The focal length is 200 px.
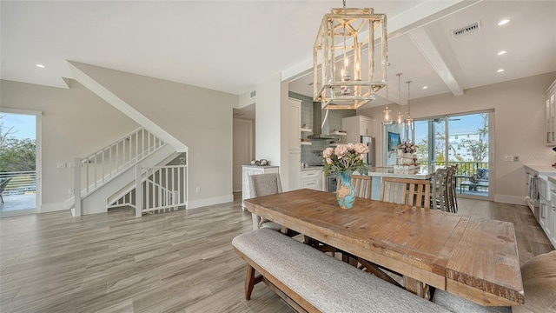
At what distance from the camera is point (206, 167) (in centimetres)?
488

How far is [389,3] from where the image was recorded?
2.20 m

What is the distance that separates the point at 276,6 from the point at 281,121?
2.11 m

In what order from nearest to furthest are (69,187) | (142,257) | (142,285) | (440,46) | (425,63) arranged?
(142,285)
(142,257)
(440,46)
(425,63)
(69,187)

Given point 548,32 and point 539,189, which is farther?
point 539,189

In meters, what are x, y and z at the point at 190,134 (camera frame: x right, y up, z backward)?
(-1.98, 0.50, -4.64)

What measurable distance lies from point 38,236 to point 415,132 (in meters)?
8.63

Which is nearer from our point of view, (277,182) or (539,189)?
(277,182)

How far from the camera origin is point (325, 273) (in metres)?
1.25

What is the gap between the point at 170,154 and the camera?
5.12 meters

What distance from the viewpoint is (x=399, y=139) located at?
6.88 m

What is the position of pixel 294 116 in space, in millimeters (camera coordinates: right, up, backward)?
(393, 938, -4746)

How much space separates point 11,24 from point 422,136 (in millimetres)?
8421

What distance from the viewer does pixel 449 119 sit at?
5613mm

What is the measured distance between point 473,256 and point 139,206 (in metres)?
4.68

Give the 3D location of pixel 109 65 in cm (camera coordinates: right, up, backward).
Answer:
(-296, 159, -357)

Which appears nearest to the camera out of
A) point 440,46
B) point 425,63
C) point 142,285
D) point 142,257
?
point 142,285

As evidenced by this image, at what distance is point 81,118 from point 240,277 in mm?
5351

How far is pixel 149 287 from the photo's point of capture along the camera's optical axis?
1907 millimetres

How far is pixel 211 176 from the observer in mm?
4953

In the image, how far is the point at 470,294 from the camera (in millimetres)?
810

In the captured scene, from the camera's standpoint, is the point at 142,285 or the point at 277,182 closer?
the point at 142,285

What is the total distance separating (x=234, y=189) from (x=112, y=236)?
3.83 metres
